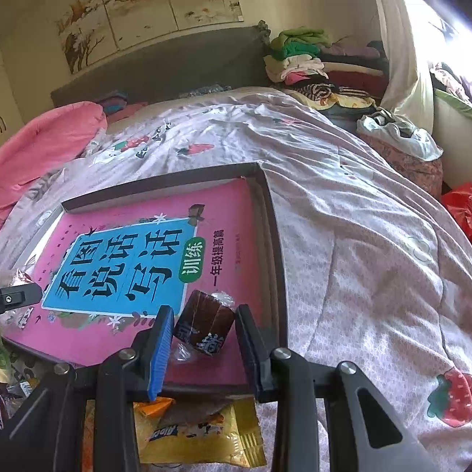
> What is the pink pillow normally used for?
Resting the head on
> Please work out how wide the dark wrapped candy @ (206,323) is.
approximately 27 millimeters
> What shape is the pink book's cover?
Rectangular
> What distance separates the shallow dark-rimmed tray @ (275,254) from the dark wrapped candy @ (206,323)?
approximately 69 millimeters
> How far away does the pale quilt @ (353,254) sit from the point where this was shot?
approximately 150 millimeters
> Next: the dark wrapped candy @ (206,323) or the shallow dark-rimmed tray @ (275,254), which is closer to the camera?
the dark wrapped candy
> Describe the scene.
A two-fingered gripper holds a small dark wrapped item above a dark-rimmed tray with a pink and blue book in it. The tray sits on a bed with a pale strawberry-patterned cover, and a yellow packet lies in front. Piles of folded clothes, a pink pillow and a grey headboard are behind.
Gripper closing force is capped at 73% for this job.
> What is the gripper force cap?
73%
